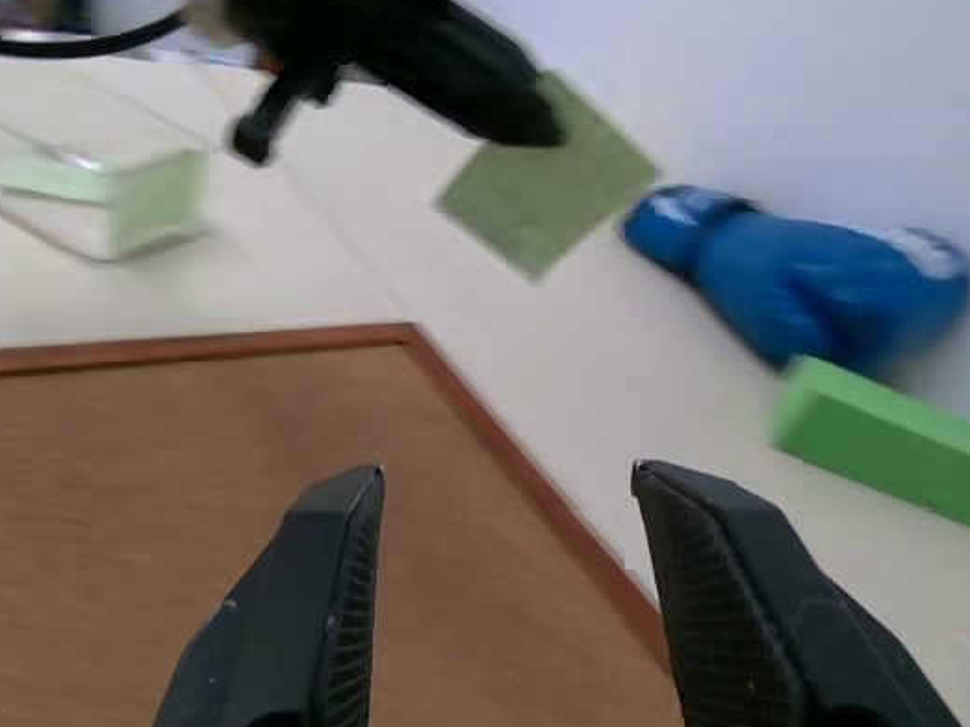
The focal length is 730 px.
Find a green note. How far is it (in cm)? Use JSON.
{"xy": [531, 203], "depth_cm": 27.8}
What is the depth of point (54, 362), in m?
0.32
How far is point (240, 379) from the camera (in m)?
0.35
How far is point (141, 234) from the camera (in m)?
0.44
